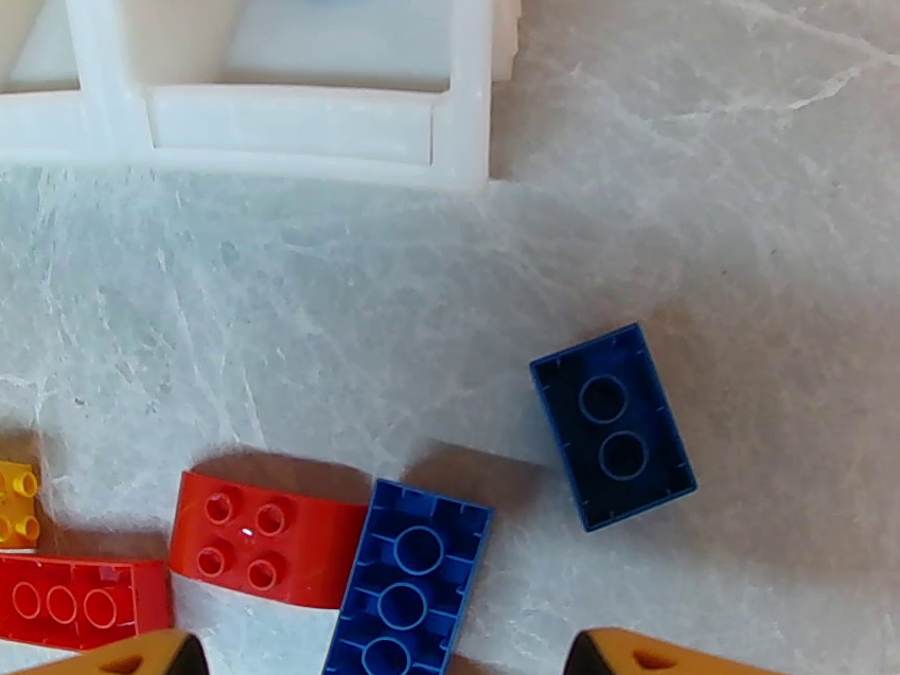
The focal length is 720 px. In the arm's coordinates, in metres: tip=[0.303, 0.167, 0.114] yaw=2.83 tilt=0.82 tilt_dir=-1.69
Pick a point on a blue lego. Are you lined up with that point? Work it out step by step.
Blue lego: pixel (405, 599)
Spot straight below the gripper: (449, 588)
Gap right in the picture: about -0.013 m
Gap up in the picture: about -0.003 m
Picture right, in the arm's axes = (cos(yaw), sin(yaw)) = (cos(2.83), sin(2.83)) = (-0.952, 0.307)
Picture up, in the arm's axes = (-sin(yaw), cos(yaw)) = (-0.307, -0.952)
Move = gap right * picture right + gap up * picture up = -0.013 * (-0.952, 0.307) + (-0.003) * (-0.307, -0.952) = (0.013, -0.001) m
New position = tip + move = (0.303, 0.167) + (0.013, -0.001) = (0.316, 0.166) m
Length of the move = sqrt(0.013^2 + (-0.001)^2) = 0.013 m
Lined up (within 0.02 m)? 0.013 < 0.02, so yes
